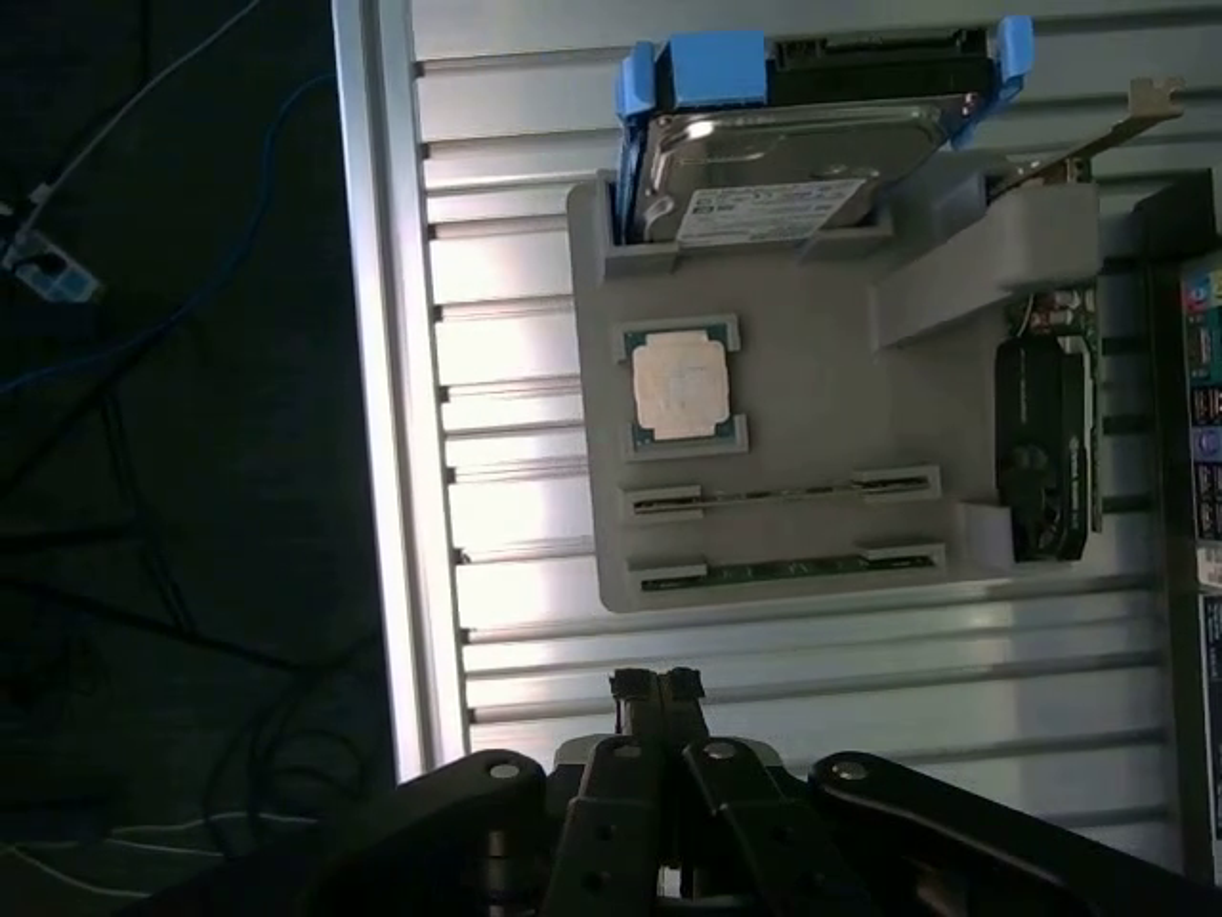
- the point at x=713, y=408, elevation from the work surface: 2.1 centimetres.
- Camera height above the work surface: 37.1 centimetres.
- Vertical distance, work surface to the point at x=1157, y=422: 1.6 centimetres.
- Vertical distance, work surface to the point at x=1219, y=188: 5.5 centimetres.
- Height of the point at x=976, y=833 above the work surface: 28.6 centimetres.
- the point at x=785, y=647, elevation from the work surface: 0.0 centimetres.
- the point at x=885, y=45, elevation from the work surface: 15.5 centimetres.
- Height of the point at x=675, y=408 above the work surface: 2.2 centimetres.
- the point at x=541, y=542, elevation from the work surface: 0.0 centimetres.
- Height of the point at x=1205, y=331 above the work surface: 3.1 centimetres.
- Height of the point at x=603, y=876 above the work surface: 29.6 centimetres.
